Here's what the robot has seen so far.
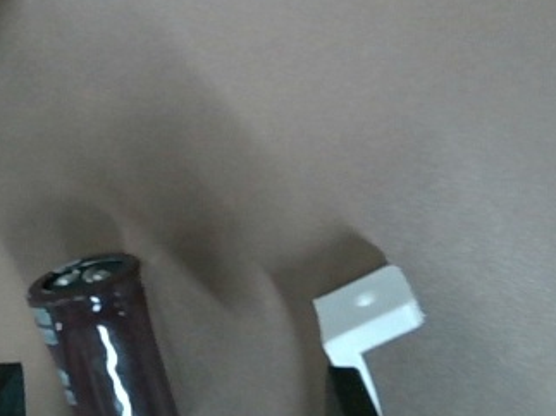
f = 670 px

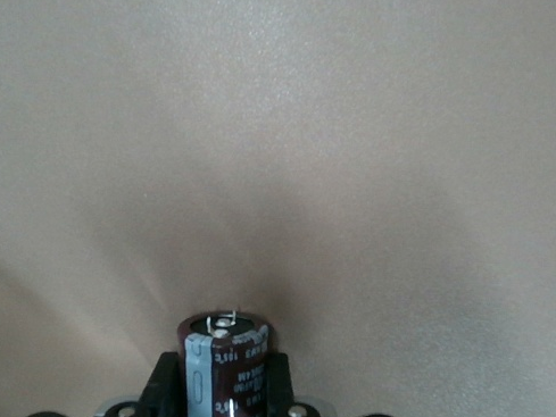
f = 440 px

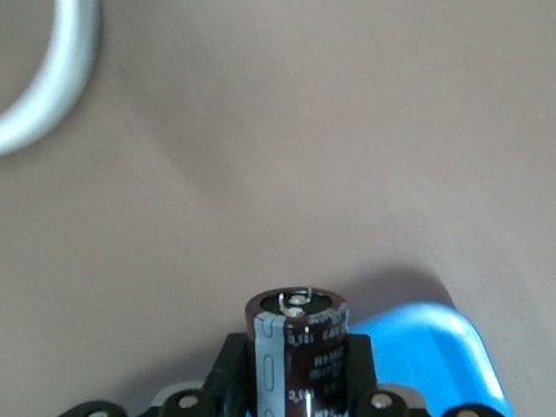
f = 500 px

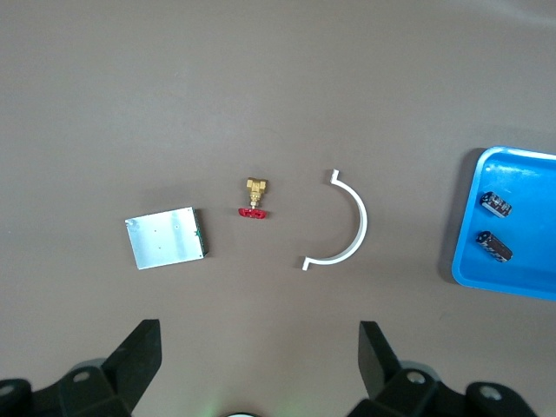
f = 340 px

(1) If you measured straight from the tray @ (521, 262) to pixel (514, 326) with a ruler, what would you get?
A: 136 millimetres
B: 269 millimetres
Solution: A
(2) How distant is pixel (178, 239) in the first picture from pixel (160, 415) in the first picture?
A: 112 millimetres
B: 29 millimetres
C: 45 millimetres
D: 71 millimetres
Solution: C
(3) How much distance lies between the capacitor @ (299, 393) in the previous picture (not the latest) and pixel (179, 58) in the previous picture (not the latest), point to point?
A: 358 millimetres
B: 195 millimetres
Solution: B
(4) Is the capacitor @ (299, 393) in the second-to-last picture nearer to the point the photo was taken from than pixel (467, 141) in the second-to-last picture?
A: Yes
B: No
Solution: A
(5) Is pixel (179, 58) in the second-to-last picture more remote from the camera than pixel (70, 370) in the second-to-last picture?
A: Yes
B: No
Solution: B
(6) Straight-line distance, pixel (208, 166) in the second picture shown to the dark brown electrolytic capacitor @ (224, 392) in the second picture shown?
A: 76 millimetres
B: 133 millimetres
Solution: A
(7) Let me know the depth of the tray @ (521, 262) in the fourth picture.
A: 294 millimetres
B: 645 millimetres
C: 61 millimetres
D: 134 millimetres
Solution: B
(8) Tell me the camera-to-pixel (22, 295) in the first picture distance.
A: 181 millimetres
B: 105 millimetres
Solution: A
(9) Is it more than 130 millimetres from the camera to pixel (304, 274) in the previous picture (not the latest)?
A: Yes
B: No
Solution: A
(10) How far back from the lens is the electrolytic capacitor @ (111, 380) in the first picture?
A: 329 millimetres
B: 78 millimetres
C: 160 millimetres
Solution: C
